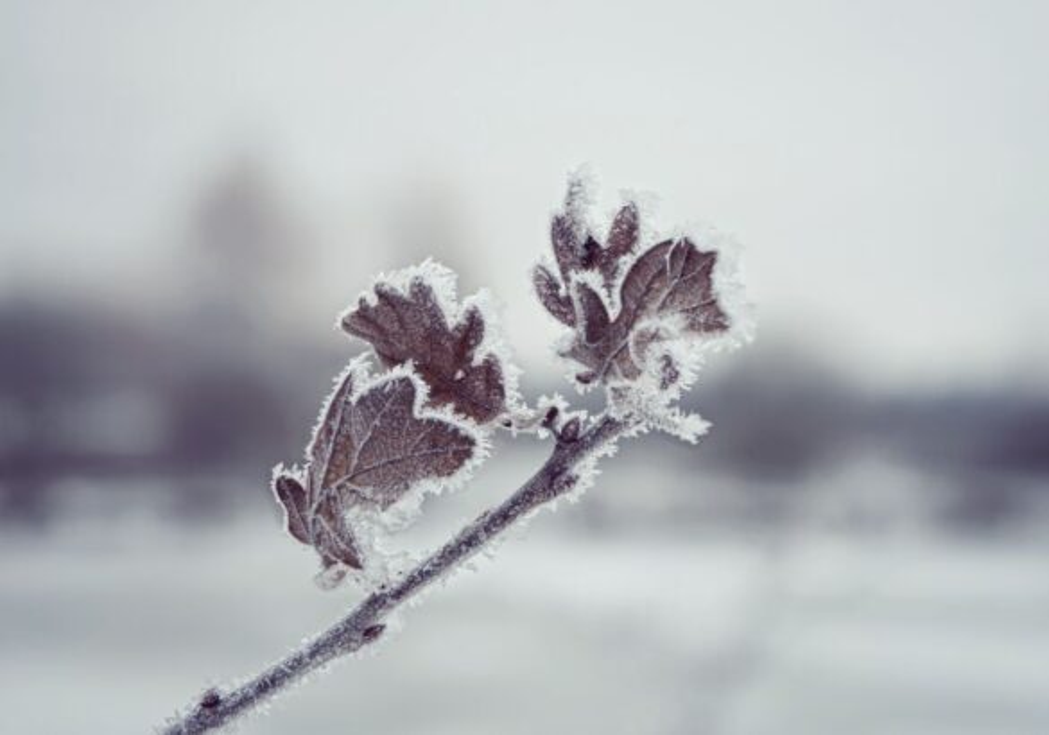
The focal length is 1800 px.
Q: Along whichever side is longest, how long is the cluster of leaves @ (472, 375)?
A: 3.0 inches
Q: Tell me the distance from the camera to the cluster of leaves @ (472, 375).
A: 10.9 inches
